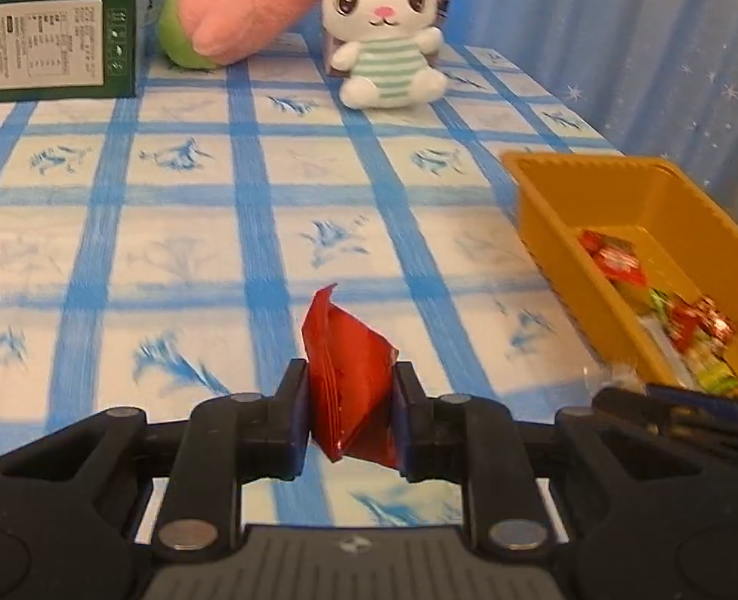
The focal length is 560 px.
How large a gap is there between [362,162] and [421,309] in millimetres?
183

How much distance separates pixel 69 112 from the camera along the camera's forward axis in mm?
493

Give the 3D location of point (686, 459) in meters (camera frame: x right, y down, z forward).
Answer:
(0.051, 0.027, 0.079)

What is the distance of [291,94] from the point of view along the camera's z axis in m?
0.594

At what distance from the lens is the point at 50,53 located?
47.0 centimetres

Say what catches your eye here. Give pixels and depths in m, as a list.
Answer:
- red snack packet (350, 375): 0.138 m
- orange tray (566, 242): 0.370 m

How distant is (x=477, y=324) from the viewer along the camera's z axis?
391 mm

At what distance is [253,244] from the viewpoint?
0.407 meters

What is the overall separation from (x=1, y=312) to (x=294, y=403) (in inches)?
11.77

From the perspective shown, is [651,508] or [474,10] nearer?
[651,508]

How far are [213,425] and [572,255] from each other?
0.322 meters

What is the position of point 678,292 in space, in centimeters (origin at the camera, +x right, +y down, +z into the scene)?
(28.0, 0.0, 45.8)

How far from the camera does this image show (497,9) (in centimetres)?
82.8

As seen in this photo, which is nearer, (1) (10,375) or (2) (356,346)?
(2) (356,346)

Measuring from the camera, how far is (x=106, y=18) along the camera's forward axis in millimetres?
466

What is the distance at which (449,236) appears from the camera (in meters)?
0.456

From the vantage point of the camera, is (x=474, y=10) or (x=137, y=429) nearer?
(x=137, y=429)

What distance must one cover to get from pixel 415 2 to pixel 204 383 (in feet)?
1.453
